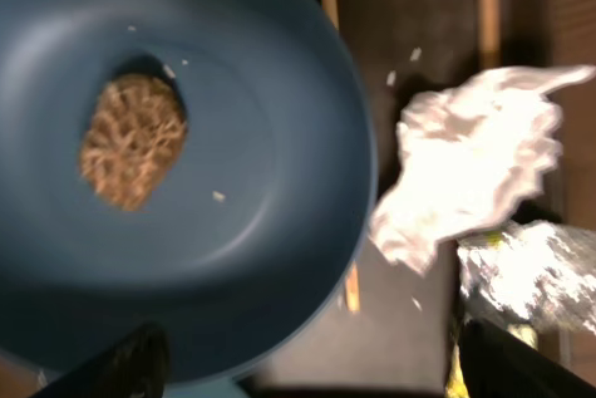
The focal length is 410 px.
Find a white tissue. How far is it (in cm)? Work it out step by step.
Location: (478, 147)
Edge pixels: (419, 273), (510, 67)
Apparent size = sqrt((510 - 419)^2 + (273 - 67)^2) = 225 px
Physical size ≈ 11.0 cm
Depth = focal length * physical size / apparent size = 410 * 11.0 / 225 = 20.0 cm
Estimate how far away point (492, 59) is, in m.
0.201
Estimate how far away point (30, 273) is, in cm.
19.2
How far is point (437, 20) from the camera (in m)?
0.194
